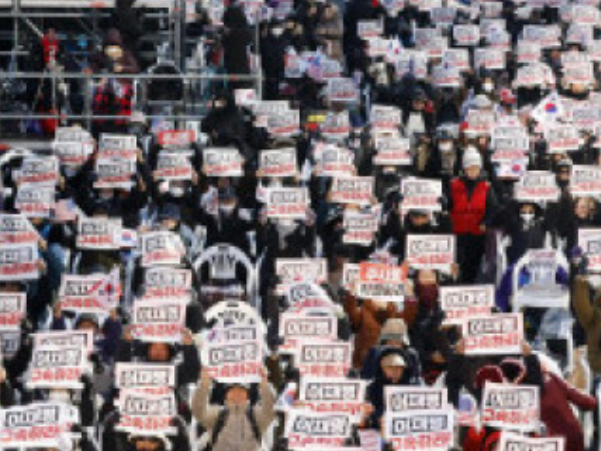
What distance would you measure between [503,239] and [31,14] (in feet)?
36.7

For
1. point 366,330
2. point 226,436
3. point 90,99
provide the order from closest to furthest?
point 226,436, point 366,330, point 90,99

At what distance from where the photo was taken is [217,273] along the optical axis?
60.8 feet

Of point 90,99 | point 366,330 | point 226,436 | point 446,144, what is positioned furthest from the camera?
point 90,99

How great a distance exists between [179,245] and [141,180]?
12.6 ft

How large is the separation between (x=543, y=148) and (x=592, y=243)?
18.2ft

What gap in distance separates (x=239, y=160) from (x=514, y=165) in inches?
100

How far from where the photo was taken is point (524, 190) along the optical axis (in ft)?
66.1

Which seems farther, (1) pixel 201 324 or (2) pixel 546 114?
(2) pixel 546 114

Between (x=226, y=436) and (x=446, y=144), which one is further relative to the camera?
(x=446, y=144)

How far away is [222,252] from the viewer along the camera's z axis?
61.3 ft

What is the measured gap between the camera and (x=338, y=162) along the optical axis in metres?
21.3

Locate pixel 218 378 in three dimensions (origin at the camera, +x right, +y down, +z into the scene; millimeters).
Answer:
(-454, 850, 14499)

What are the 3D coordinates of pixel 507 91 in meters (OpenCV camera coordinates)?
(2.13, -1.38, 26.78)

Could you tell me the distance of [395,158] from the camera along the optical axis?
22086 mm

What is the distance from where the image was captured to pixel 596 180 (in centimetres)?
1962

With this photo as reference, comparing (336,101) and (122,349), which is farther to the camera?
(336,101)

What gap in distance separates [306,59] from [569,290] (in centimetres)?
1114

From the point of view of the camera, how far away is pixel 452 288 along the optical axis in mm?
15802

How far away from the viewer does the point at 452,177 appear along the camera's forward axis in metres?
21.3

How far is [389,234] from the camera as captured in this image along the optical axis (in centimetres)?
2006

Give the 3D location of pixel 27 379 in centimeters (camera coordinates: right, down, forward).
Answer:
(-156, 88, 1487)

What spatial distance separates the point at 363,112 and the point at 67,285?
13.3 m
